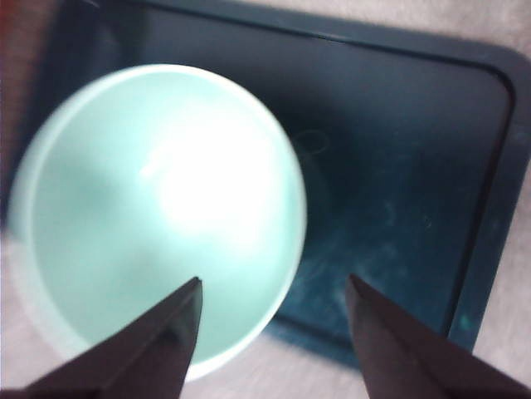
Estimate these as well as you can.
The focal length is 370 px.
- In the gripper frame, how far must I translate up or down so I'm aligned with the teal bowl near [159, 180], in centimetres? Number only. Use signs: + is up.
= 0.8
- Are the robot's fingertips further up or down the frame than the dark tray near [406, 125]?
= down
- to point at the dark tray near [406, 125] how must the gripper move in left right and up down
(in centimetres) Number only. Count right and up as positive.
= [6.4, 4.0]
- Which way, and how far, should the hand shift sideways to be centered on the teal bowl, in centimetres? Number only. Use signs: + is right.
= -6.1
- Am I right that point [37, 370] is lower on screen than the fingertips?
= yes
